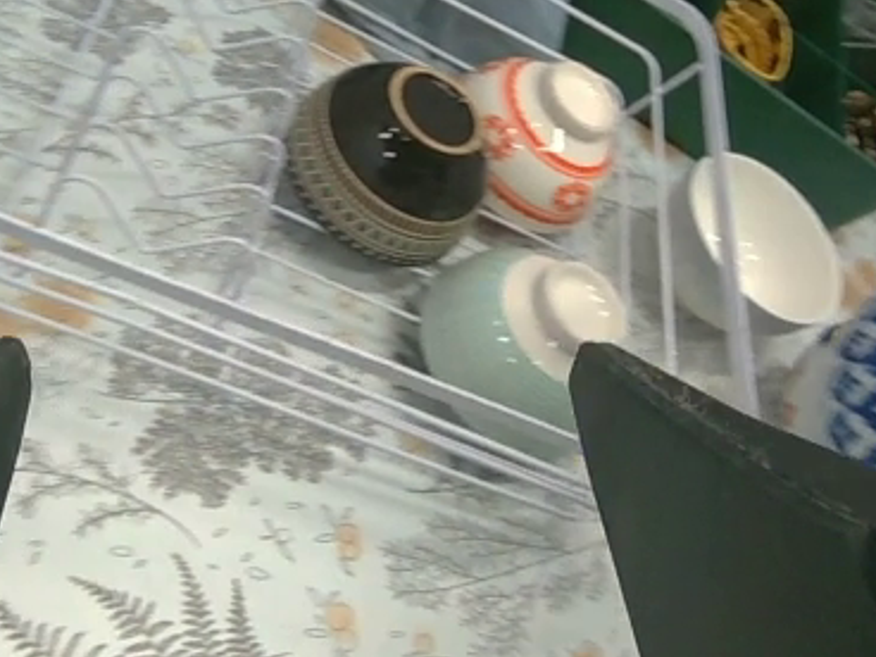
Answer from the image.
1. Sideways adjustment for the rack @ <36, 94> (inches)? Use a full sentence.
Seen from the wrist camera, the rack @ <36, 94> is offset from the fingertips by 5.3 in to the left.
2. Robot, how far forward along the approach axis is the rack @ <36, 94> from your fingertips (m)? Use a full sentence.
The forward offset of the rack @ <36, 94> from the gripper's fingertips along the tool axis is 0.274 m.
